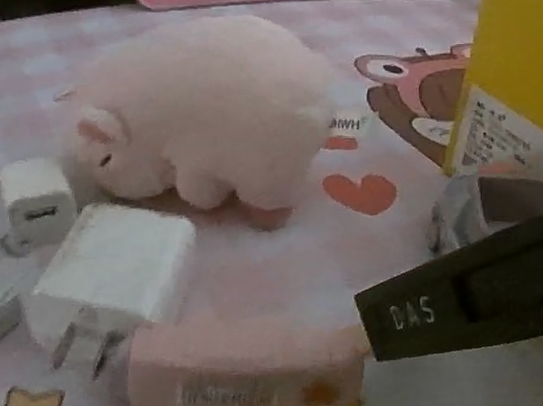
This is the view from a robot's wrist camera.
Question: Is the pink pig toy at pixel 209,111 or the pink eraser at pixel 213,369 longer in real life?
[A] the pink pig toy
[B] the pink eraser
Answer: A

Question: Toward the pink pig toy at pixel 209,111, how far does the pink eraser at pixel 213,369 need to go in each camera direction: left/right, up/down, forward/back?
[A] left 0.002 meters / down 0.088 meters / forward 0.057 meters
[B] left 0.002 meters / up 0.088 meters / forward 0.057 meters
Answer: B

